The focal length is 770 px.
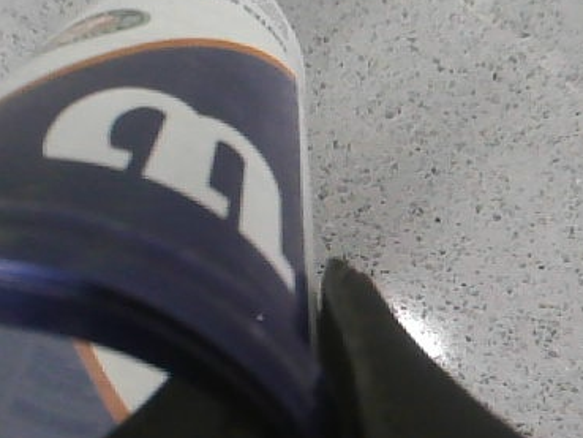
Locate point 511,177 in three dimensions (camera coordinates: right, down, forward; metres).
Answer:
(0.085, -0.016, 0.300)

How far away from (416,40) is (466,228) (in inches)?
3.02

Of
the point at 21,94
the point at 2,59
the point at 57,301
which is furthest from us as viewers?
the point at 2,59

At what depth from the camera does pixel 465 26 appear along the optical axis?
1.001 feet

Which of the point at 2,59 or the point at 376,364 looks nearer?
the point at 376,364

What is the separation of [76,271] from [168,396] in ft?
0.054

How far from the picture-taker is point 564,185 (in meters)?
0.301

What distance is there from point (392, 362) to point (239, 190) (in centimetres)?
3.2

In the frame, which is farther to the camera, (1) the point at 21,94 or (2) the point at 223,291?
(1) the point at 21,94

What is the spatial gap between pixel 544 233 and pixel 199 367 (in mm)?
239

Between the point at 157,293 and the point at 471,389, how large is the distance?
0.755ft

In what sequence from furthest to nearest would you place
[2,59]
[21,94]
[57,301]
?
[2,59], [21,94], [57,301]

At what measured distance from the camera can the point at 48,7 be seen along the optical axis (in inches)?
11.63

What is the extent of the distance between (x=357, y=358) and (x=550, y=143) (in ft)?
0.772

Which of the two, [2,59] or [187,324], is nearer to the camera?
[187,324]

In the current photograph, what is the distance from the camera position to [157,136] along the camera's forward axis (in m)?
0.107

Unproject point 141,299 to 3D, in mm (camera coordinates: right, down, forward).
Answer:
(-16, 8, 84)

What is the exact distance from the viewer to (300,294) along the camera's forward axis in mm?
104

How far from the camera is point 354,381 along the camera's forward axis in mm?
87

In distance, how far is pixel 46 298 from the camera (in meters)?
0.083

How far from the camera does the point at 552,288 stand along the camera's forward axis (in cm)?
29.8

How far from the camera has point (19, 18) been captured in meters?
0.294

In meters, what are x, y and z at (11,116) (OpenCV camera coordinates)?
(-0.039, -0.014, 0.107)
